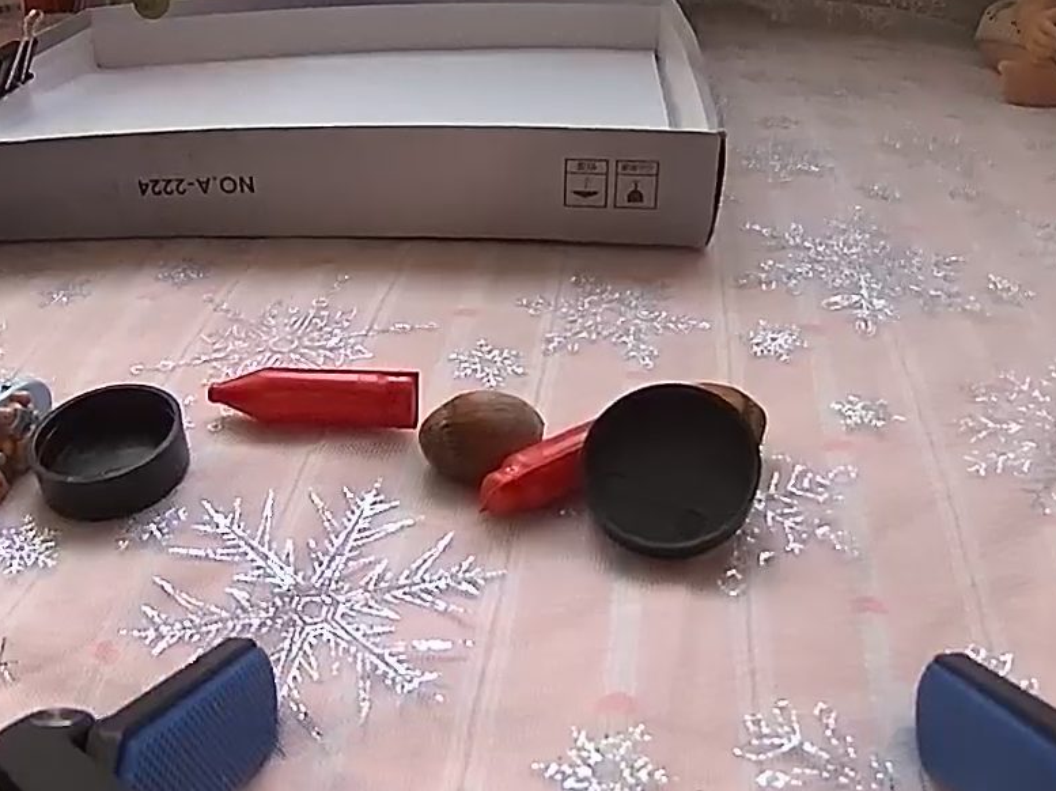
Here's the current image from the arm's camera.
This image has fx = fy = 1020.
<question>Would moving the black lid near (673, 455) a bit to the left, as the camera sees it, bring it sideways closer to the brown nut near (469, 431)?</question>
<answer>yes</answer>
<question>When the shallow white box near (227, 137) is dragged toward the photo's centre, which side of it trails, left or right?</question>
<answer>left</answer>
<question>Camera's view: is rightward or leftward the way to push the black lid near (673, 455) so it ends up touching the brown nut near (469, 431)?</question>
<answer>leftward</answer>
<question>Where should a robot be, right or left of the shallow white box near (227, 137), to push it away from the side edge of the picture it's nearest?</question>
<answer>left</answer>
